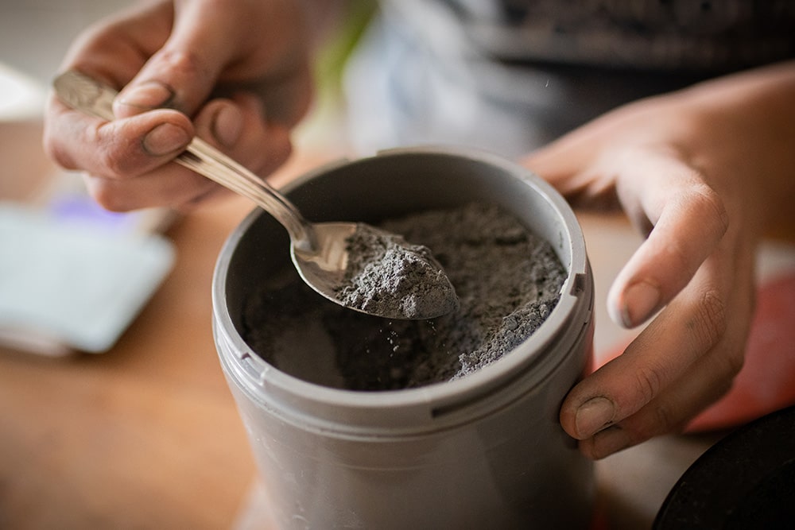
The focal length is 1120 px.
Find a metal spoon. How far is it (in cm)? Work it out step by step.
Position in the image: (304, 235)
Edge pixels: (60, 76), (438, 315)
Size in pixels = √((438 - 60)² + (315 - 76)²) = 447 px
Real size ≈ 12.5 cm
Depth = focal length × real size / size in pixels = 1120 × 12.5 / 447 = 31.3 cm
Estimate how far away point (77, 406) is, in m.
0.397
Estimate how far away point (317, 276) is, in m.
0.309
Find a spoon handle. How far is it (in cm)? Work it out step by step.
Position in the image: (193, 156)
Edge pixels: (57, 77), (310, 227)
Size in pixels = √((310 - 57)² + (227 - 77)²) = 294 px
Real size ≈ 8.3 cm
Depth = focal length × real size / size in pixels = 1120 × 8.3 / 294 = 31.6 cm
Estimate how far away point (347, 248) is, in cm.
31.5
